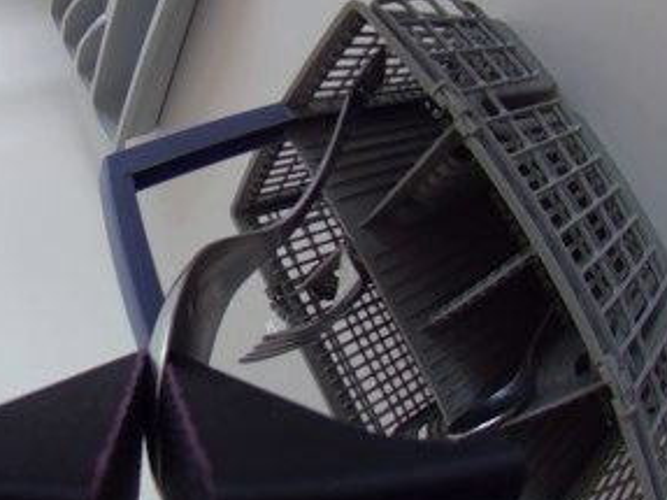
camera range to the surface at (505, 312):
25 centimetres
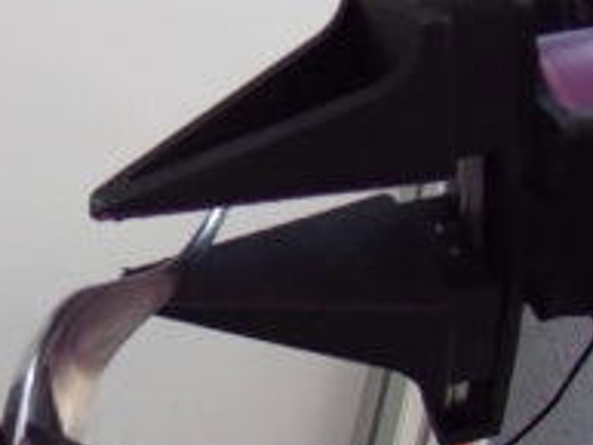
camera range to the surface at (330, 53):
15 centimetres
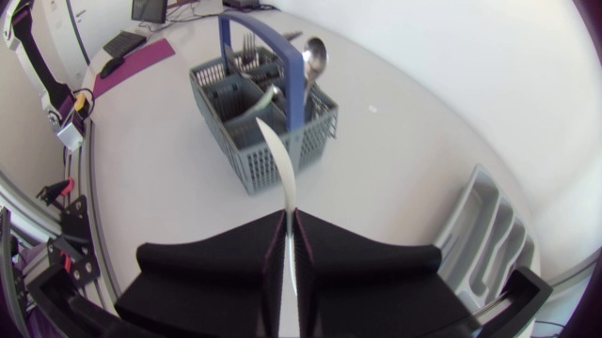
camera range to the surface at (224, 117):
37 centimetres
